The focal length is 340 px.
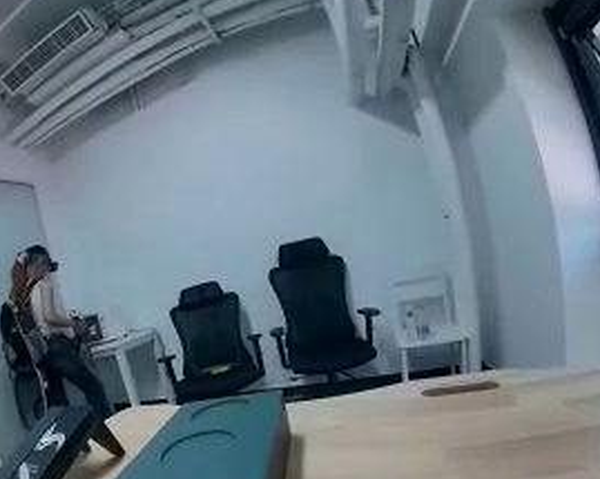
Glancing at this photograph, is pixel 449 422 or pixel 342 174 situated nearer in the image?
pixel 449 422

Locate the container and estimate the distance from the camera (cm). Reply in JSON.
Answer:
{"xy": [206, 453], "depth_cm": 25.7}

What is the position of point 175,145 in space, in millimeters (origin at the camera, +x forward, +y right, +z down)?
(2683, -960, -795)

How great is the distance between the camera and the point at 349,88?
2279 millimetres

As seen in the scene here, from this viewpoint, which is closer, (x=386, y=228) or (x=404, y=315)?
(x=404, y=315)

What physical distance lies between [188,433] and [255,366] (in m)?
1.781

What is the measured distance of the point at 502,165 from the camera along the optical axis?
1649 mm

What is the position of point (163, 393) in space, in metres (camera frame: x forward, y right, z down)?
(2.521, -1.156, 1.298)

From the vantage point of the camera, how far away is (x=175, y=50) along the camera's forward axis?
239.3 centimetres

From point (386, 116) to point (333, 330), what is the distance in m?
1.522

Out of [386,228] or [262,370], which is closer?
[262,370]

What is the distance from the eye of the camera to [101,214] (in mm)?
2739

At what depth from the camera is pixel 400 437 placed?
1.191 ft

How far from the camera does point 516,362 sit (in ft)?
5.613

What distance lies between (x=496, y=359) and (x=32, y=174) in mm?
4064

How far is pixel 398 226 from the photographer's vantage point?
2.412 meters

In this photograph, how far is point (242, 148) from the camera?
2601 mm

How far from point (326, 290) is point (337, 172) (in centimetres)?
82.7
